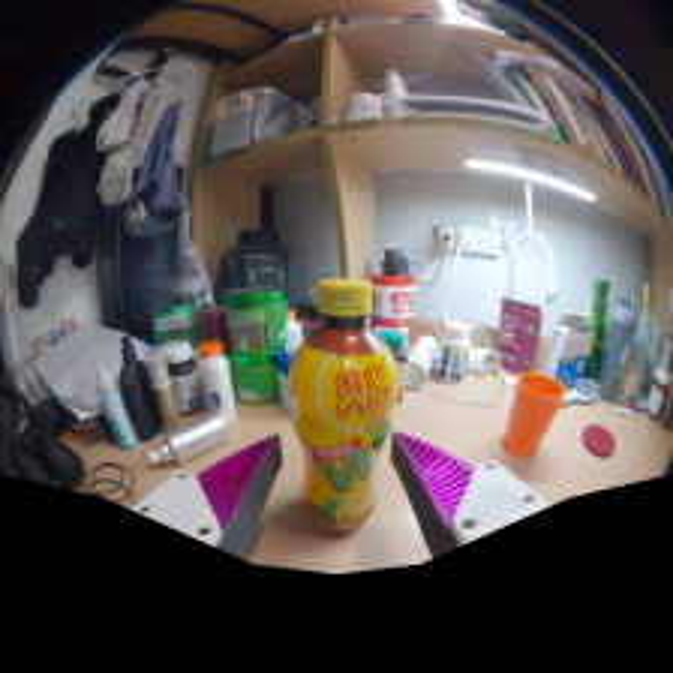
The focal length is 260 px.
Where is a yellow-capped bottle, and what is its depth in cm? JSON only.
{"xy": [344, 383], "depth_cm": 13.0}
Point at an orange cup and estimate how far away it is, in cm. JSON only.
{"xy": [539, 398], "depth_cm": 22.8}
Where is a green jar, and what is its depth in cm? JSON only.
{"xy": [256, 374], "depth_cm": 38.0}
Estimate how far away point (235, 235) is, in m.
0.67
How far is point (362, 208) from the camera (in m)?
0.53
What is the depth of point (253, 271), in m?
0.54
